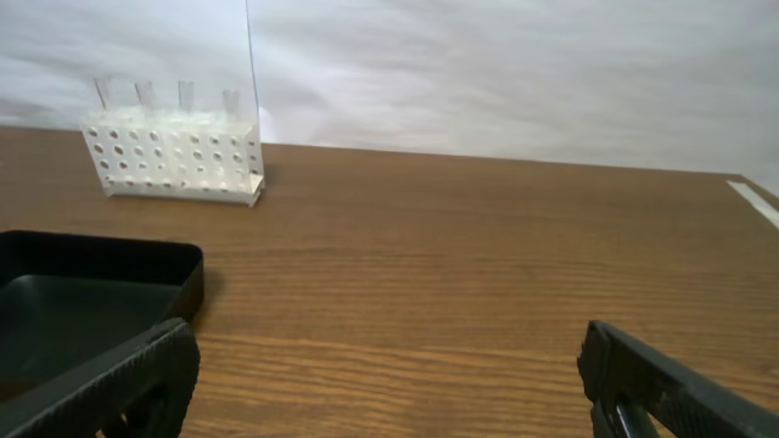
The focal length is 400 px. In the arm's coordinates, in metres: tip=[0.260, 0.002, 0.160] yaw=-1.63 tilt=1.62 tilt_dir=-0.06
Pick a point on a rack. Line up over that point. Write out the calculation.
Rack: pixel (177, 158)
Going straight down, the gripper lands: below the picture
Gap right in the picture: about -0.251 m
Gap up in the picture: about 0.327 m
Picture right, in the arm's axes = (cos(yaw), sin(yaw)) = (cos(-1.63), sin(-1.63)) = (-0.059, -0.998)
Picture up, in the arm's axes = (-sin(yaw), cos(yaw)) = (0.998, -0.059)
Move = gap right * picture right + gap up * picture up = -0.251 * (-0.059, -0.998) + 0.327 * (0.998, -0.059) = (0.341, 0.231) m
Target = tip + move = (0.260, 0.002) + (0.341, 0.231) = (0.601, 0.233) m
Length of the move = sqrt(0.341^2 + 0.231^2) = 0.412 m
Lined up before the move (within 0.02 m)? 0.412 >= 0.02, so no
